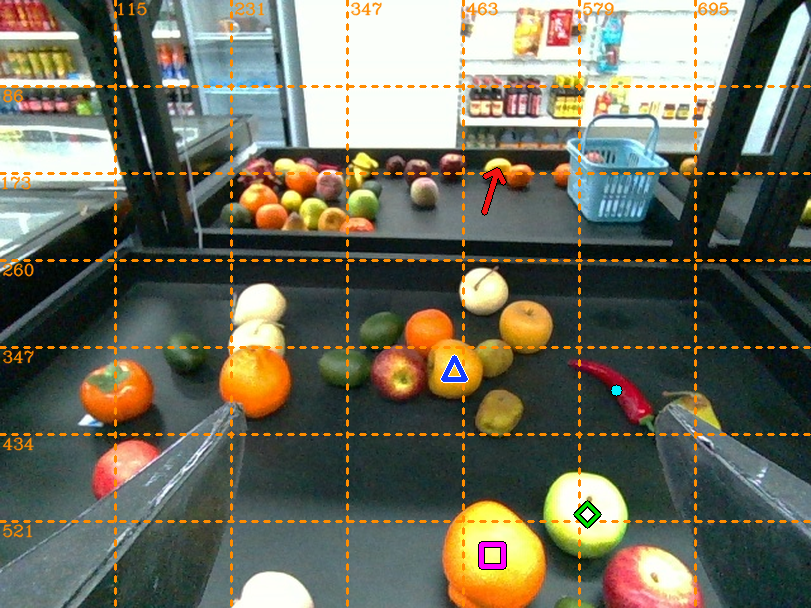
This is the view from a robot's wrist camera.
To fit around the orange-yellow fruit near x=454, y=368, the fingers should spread eighty millimetres.
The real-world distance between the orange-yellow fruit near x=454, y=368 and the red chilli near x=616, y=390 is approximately two hundred fifty-four millimetres.
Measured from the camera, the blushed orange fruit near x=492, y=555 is four hundred fifty-eight millimetres away.
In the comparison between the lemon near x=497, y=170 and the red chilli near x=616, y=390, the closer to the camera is the red chilli.
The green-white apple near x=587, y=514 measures eighty-six millimetres across.
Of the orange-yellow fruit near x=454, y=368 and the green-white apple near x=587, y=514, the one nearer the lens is the green-white apple.
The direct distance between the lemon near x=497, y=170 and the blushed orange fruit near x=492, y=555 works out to one thousand seven hundred sixty-five millimetres.
